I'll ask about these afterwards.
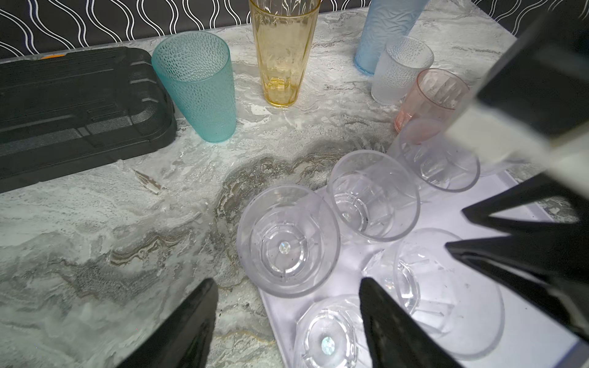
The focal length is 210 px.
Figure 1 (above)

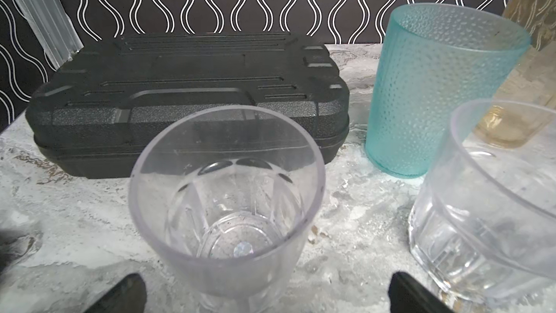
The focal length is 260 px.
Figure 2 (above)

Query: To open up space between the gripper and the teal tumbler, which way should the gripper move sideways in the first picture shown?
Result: right
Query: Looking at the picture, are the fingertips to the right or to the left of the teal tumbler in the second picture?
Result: left
